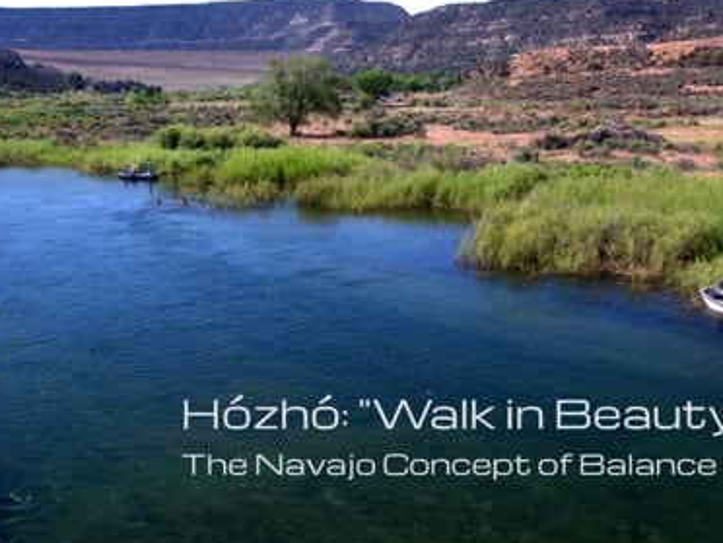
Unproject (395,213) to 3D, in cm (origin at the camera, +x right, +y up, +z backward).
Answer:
(133, 225, -3509)

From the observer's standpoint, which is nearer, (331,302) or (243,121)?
(331,302)

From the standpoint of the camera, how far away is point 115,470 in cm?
1411

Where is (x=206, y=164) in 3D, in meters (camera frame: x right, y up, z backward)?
(-7.29, 5.07, -43.61)

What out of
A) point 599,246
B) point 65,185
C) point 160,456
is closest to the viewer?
point 160,456

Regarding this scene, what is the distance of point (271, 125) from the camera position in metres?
61.8

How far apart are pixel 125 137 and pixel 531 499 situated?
52452 mm

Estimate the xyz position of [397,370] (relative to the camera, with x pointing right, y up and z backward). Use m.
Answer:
(0.71, -1.95, -17.90)

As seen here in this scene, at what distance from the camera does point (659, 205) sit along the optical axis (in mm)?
27404

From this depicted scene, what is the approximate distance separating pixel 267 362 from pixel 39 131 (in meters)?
50.9

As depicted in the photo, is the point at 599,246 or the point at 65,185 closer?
the point at 599,246

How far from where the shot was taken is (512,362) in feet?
59.8

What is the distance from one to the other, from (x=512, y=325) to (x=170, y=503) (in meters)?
9.85

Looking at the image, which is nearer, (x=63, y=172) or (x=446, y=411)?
(x=446, y=411)

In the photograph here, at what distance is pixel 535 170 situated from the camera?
34356mm

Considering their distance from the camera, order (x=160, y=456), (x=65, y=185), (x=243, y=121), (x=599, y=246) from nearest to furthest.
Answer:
(x=160, y=456), (x=599, y=246), (x=65, y=185), (x=243, y=121)

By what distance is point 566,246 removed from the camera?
2545 centimetres

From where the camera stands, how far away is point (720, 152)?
42.3 meters

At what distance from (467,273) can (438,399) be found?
9472 millimetres

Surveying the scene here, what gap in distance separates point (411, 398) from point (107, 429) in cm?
525

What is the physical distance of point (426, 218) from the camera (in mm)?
33836

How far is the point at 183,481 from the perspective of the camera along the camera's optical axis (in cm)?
1375

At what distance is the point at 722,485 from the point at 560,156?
31.7 meters
